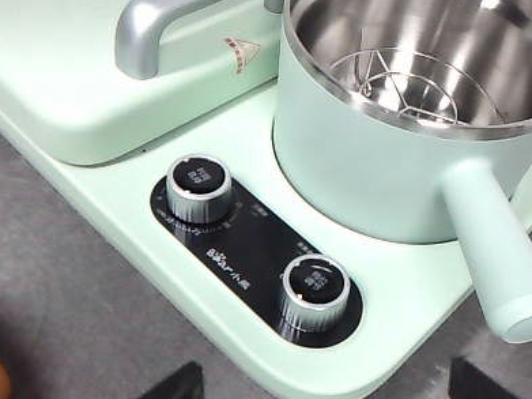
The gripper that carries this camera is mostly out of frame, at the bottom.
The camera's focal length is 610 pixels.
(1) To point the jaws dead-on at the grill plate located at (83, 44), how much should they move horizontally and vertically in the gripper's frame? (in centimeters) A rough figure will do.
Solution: left: 14 cm, then up: 5 cm
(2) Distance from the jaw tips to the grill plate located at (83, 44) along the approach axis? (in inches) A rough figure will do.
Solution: 10 in
